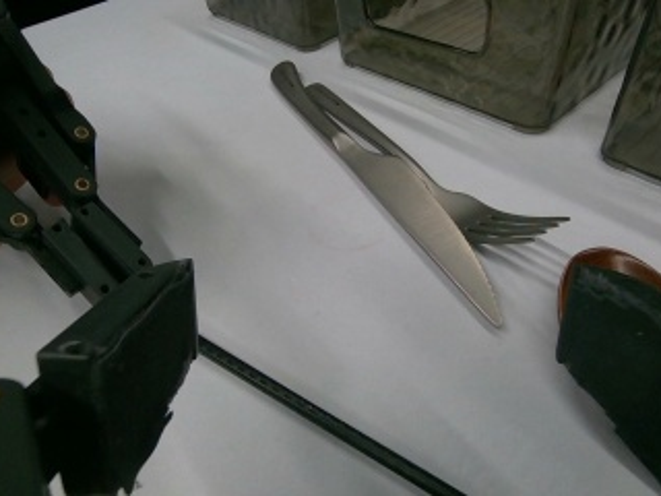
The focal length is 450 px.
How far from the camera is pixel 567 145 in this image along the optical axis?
0.687ft

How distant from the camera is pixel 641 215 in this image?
17.4 centimetres

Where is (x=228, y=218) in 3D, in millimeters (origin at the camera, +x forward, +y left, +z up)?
(212, 48, 14)

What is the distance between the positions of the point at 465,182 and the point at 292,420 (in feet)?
0.42

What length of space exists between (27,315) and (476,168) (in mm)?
207

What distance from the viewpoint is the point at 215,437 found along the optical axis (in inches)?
5.56

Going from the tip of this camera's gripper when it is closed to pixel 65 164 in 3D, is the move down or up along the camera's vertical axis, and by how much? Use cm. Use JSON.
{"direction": "up", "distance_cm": 3.8}

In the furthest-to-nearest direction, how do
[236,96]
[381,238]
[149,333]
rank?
[236,96] > [381,238] > [149,333]

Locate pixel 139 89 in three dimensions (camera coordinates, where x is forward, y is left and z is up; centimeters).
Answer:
(32.5, 13.8, 11.5)

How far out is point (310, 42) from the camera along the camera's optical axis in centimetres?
32.0

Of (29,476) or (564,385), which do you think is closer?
(29,476)

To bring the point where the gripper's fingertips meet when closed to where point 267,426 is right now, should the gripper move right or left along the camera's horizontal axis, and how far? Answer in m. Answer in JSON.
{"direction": "left", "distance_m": 0.029}

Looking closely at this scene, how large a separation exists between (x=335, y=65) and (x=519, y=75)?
13.5 cm

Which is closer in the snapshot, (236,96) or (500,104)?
(500,104)

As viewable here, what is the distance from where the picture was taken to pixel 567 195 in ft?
0.62

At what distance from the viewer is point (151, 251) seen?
0.20 metres

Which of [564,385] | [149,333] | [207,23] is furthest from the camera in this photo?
[207,23]

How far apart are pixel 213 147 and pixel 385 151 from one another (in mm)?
100

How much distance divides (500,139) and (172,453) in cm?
19.5

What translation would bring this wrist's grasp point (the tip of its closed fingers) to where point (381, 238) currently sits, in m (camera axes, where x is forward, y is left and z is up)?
(0.075, -0.012, 0.010)

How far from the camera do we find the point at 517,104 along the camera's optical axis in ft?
0.71

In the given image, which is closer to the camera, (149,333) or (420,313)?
(149,333)

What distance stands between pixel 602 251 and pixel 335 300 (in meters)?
0.09

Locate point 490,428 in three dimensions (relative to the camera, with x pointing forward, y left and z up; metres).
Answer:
(0.130, -0.046, -0.052)

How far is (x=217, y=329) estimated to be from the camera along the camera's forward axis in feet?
0.55

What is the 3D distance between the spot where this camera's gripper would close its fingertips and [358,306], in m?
0.06

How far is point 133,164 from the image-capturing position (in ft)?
0.85
